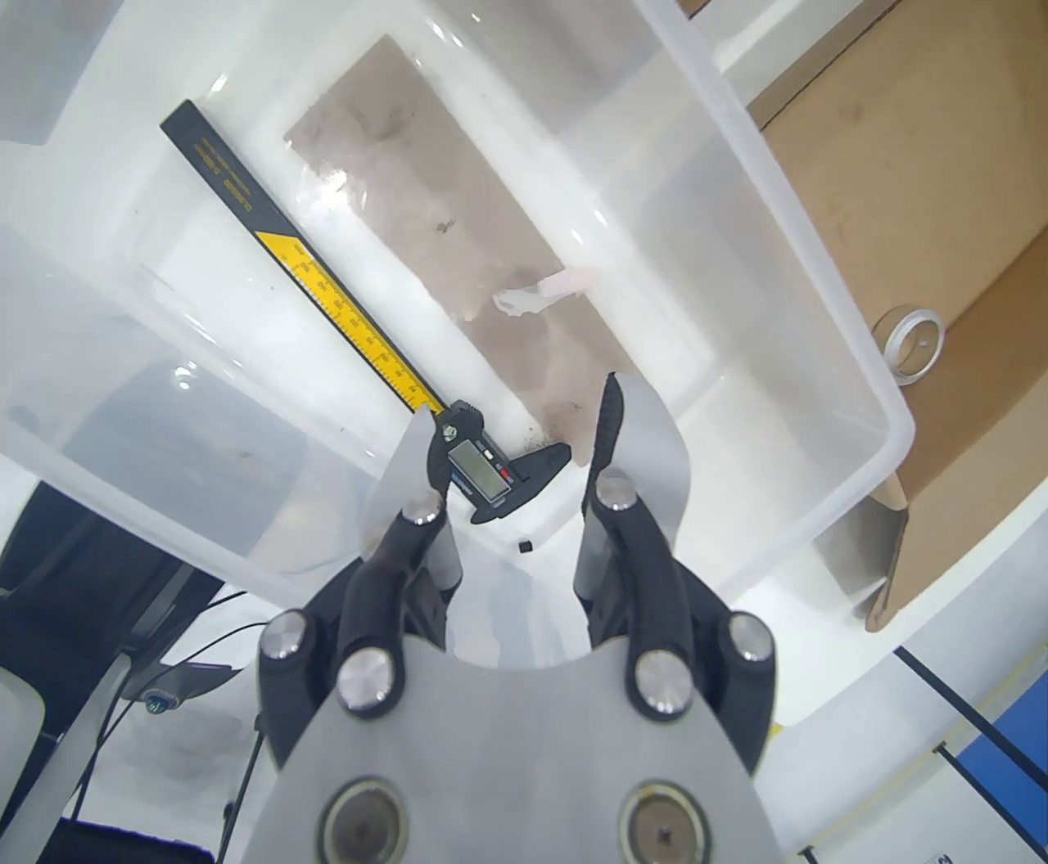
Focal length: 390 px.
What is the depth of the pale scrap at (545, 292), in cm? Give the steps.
Actual span ≈ 5.0 cm
Opposite edges: (498, 309), (592, 276)
Apparent span = √((592 − 498)² + (309 − 276)²) = 100 px
Depth = focal length × actual span / apparent span = 390 × 5.0 / 100 = 19.5 cm
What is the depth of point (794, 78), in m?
0.174
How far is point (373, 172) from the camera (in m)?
0.163
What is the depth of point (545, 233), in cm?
18.4
